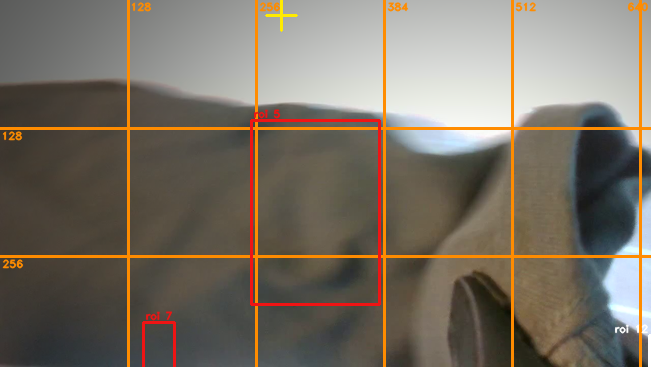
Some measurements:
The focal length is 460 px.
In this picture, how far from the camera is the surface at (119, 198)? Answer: It's about 335 mm away.
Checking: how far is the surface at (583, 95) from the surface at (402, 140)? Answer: ~116 mm
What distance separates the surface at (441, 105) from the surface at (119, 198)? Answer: Best guess: 237 mm.
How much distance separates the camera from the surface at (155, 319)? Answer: Approximately 286 mm.
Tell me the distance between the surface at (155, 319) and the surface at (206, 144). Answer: About 128 mm.
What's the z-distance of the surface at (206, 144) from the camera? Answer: That's 342 mm.
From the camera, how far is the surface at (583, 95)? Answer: I'd estimate 293 mm.
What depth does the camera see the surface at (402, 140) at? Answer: 318 mm.
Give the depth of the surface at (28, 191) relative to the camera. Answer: Depth: 345 mm.
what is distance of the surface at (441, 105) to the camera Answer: The surface at (441, 105) sits about 311 mm away.
